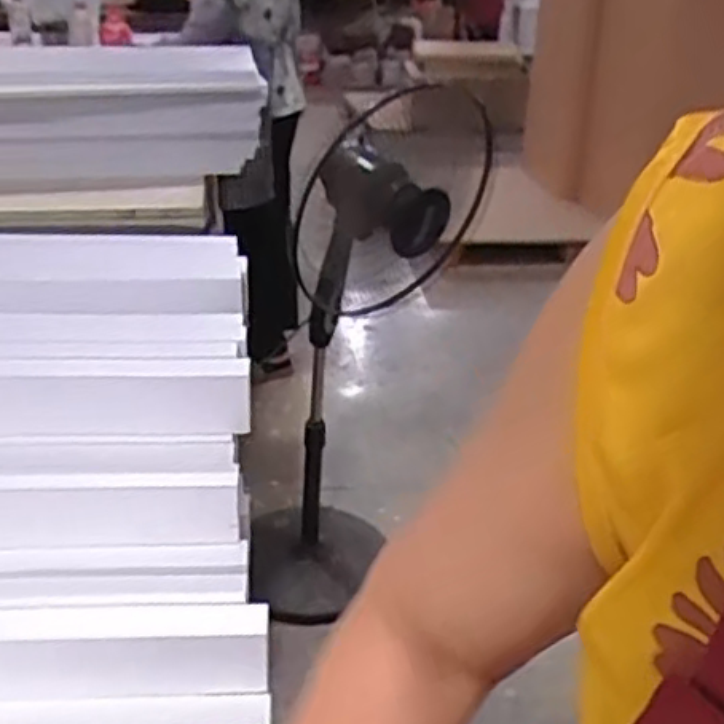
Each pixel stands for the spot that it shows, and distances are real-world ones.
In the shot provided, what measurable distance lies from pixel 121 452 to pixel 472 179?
40.33 inches

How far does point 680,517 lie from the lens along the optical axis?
233mm

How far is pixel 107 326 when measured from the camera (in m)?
0.67

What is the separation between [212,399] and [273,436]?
1748 mm

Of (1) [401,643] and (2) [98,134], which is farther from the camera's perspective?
(2) [98,134]

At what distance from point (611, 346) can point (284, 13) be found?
78.07 inches

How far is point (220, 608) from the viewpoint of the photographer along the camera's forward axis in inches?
21.22

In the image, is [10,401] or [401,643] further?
[10,401]

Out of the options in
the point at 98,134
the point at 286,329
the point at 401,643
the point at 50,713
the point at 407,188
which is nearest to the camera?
the point at 401,643

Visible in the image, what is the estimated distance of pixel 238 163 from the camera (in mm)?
1796

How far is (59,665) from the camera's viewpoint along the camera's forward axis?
52.4 centimetres

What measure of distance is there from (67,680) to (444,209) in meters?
1.07

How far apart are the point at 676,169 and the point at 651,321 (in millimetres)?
42

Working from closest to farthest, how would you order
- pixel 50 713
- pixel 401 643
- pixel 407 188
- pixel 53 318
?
1. pixel 401 643
2. pixel 50 713
3. pixel 53 318
4. pixel 407 188

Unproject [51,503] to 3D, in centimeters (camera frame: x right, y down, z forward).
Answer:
(-19.3, 8.8, 57.0)

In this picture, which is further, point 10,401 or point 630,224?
point 10,401

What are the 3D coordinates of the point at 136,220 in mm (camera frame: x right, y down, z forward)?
(-405, -253, 1638)

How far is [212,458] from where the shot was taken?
0.61 meters

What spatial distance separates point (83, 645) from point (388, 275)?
1.20 m

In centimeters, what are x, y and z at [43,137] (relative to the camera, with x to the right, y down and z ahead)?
(-62.6, -44.1, 179.1)

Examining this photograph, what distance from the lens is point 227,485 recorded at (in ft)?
1.89

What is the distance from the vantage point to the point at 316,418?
1756 mm

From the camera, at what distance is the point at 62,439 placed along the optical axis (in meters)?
0.61
